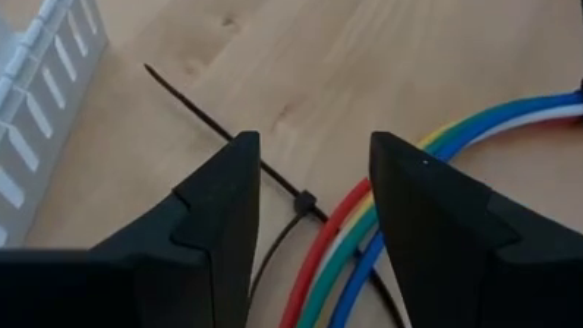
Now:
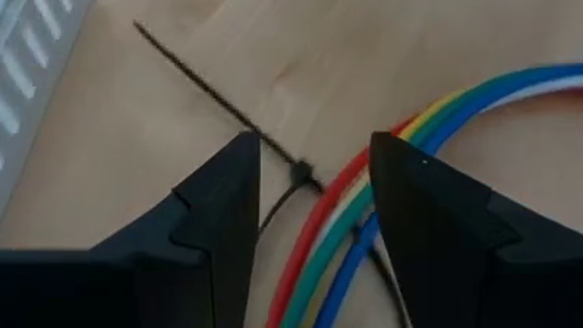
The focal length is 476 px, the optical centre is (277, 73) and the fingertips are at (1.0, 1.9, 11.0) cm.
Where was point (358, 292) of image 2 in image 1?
[358, 321]
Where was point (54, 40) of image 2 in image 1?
[71, 83]
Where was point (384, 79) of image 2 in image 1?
[380, 115]
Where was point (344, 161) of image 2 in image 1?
[346, 191]
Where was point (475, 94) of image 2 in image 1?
[465, 126]
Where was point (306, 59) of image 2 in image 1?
[307, 97]
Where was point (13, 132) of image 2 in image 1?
[34, 169]
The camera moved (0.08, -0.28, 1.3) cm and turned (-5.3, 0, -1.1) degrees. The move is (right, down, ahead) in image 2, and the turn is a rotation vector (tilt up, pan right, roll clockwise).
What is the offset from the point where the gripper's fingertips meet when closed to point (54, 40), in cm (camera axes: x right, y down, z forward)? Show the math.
In image 1: (71, 83)
Lens distortion: small
Corrected for the turn = (71, 83) rotated by (5.3, 0, 1.1) degrees = (71, 35)
Disparity in x = 71 - 54 = 17 px
Pixels from centre = 71 - 277 = -206 px
Depth = (focal length * move right - pixels from centre * move ahead) / disparity = (476 * 0.08 - (-206) * 1.3) / 17 = (38.08 - (-267.8)) / 17 = 305.88 / 17 = 18.0 cm
Right of the camera = (x - centre x) * depth / focal length = (54 - 277) * 18.0 / 476 = -8.4 cm
Down from the camera = (y - centre y) * depth / focal length = (40 - 73) * 18.0 / 476 = -1.2 cm
Offset = (right, down, depth) - fingertips = (-8.4, -1.2, 18.0) - (1.0, 1.9, 11.0) = (-9.4, -3.1, 7.0) cm
Would the fingertips close on that exact spot? no
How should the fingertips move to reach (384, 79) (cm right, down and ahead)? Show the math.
In image 1: (380, 115)
Lens distortion: small
Corrected for the turn = (380, 115) rotated by (5.3, 0, 1.1) degrees = (379, 73)
Disparity in y = 73 - 79 = -6 px, too small to triangulate
Depth by eye: about 18.7 cm
Right of the camera = (x - centre x) * depth / focal length = (384 - 277) * 18.7 / 476 = 4.2 cm
Down from the camera = (y - centre y) * depth / focal length = (79 - 73) * 18.7 / 476 = 0.2 cm
Offset = (right, down, depth) - fingertips = (4.2, 0.2, 18.7) - (1.0, 1.9, 11.0) = (3.2, -1.7, 7.7) cm
Would the fingertips close on that exact spot? no
